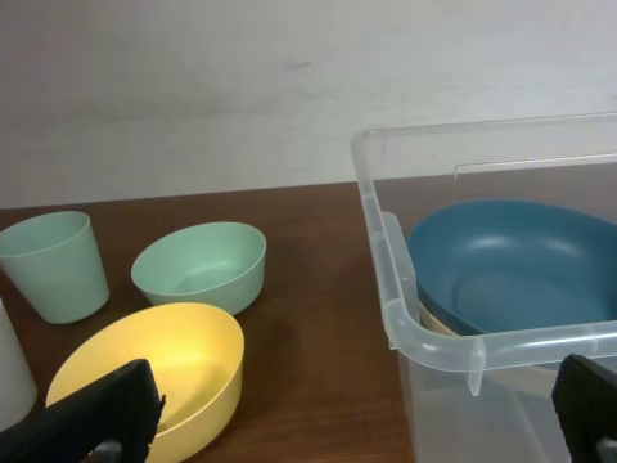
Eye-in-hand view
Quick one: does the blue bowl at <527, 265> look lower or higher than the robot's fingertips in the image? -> Higher.
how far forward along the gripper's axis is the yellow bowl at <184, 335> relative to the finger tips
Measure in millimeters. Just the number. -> 179
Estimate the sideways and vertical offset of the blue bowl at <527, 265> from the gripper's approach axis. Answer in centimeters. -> 15.1 right and 12.1 down
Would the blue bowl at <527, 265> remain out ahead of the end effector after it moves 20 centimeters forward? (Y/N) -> Y.
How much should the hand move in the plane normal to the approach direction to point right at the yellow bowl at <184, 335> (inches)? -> 5.3 left and 5.4 down
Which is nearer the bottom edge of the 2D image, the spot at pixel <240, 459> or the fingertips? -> The spot at pixel <240, 459>.
